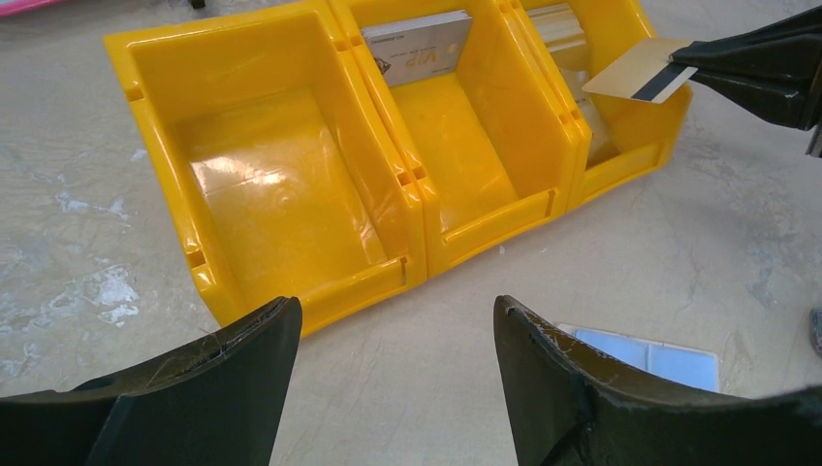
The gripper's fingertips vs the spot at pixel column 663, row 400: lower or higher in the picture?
higher
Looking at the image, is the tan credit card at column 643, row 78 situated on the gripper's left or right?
right
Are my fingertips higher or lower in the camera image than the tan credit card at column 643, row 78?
lower
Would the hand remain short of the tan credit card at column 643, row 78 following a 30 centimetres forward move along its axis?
no
